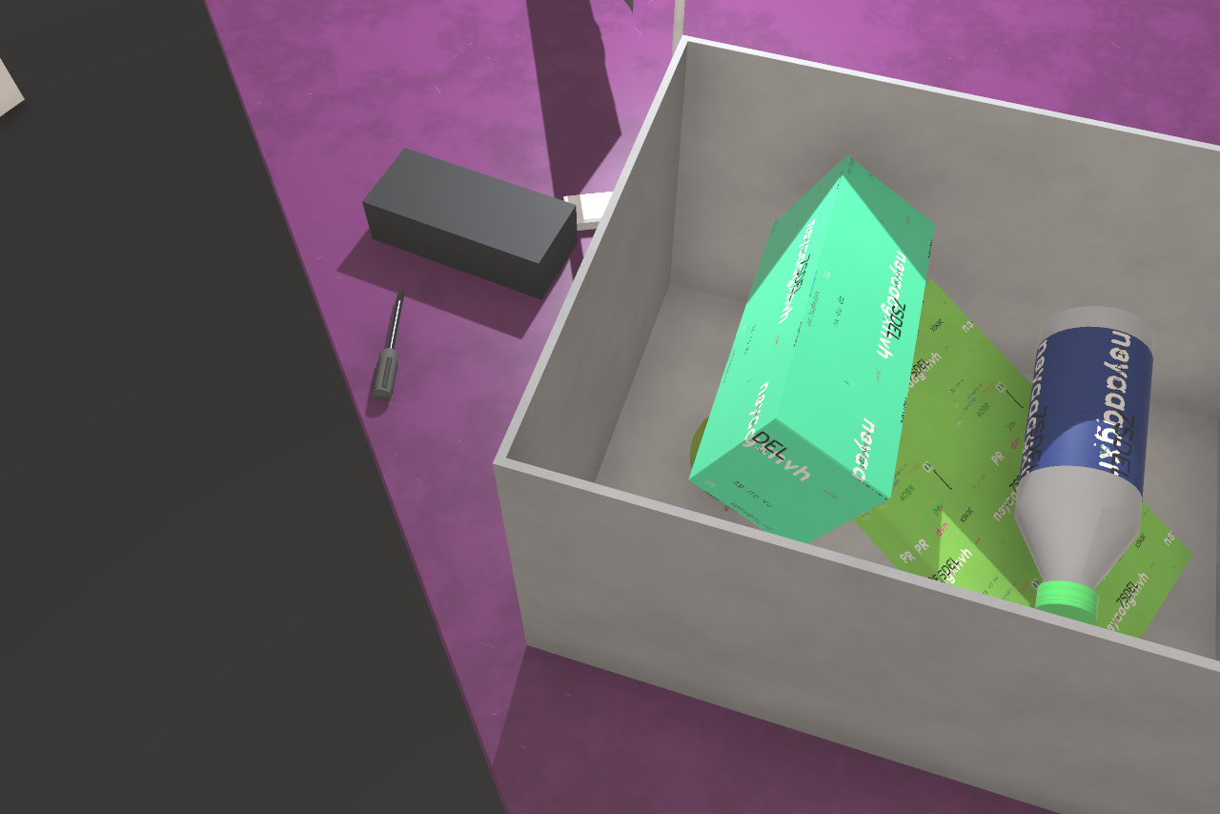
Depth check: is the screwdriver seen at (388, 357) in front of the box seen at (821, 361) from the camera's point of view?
No.
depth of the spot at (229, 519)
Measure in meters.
1.47 m.
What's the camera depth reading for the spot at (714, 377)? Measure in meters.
0.74 m.
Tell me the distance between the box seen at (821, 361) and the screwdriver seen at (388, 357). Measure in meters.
0.34 m.
